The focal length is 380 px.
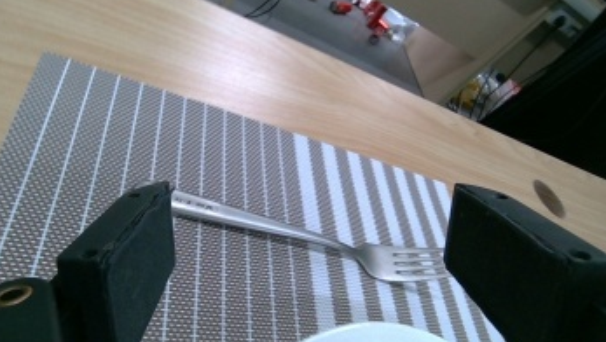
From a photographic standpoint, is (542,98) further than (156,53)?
Yes

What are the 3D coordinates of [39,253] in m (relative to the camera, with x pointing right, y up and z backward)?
(-0.103, -0.032, -0.139)

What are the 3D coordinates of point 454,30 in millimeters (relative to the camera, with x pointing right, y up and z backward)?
(646, 600, -1684)

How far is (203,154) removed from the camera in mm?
210

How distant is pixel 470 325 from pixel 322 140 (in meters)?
0.16

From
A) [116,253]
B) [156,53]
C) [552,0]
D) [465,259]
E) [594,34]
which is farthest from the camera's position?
[552,0]

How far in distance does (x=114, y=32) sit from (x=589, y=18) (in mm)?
1965

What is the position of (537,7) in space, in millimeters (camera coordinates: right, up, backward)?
(937, 656, -1606)

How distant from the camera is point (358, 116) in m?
0.32

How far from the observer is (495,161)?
417 millimetres

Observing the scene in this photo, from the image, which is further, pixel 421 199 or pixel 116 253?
pixel 421 199

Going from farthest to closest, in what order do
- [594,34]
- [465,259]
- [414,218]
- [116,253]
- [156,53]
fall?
[594,34], [414,218], [156,53], [465,259], [116,253]

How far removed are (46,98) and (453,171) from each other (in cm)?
31.8

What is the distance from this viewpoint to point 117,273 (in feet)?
0.21

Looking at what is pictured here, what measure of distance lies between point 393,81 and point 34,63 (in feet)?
6.39

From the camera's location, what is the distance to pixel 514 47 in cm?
175.4

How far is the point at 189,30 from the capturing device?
0.875 ft

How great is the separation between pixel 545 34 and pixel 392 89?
168.7 centimetres

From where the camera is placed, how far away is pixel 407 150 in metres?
0.33

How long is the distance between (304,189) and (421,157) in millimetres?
144

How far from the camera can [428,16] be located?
1.62 meters

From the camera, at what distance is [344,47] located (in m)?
1.91
